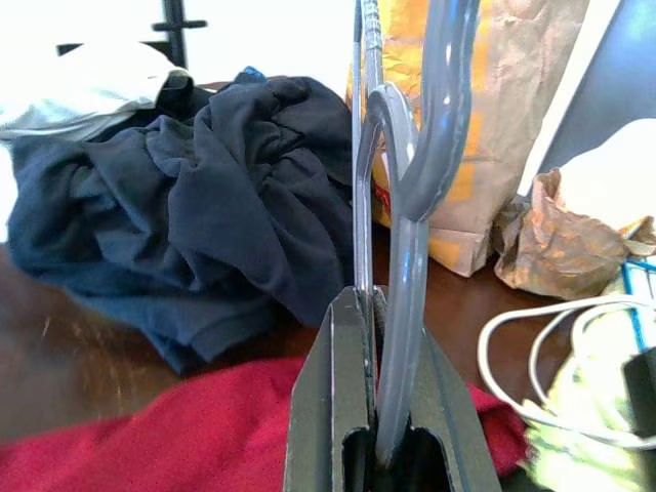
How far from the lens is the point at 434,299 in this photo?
1.269 feet

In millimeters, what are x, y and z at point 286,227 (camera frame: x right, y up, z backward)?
(-31, 13, -316)

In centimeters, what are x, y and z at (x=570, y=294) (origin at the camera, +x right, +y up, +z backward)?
(23.8, -5.0, -40.6)

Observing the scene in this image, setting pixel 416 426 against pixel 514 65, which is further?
pixel 514 65

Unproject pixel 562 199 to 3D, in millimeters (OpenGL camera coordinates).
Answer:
(207, 40, -365)

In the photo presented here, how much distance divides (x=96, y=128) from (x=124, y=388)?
25.1 cm

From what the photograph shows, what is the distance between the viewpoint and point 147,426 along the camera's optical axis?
234mm

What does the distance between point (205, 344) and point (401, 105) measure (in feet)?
0.796

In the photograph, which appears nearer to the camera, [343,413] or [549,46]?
[343,413]

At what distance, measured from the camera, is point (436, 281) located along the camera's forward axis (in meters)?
0.410

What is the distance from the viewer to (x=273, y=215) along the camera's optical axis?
315mm

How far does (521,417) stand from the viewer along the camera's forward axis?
0.872ft

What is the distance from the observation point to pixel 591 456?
0.751 ft

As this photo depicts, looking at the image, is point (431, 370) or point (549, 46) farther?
point (549, 46)

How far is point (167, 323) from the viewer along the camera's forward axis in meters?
0.276

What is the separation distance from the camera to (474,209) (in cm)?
38.1

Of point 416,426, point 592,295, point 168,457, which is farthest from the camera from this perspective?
point 592,295

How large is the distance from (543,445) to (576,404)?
37mm

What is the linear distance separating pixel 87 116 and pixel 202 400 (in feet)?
0.950

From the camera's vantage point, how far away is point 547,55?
0.320 meters

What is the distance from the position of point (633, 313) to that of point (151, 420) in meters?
0.390

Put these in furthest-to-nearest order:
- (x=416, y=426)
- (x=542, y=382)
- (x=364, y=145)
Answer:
(x=542, y=382) → (x=364, y=145) → (x=416, y=426)

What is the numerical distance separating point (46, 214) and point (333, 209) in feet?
0.668
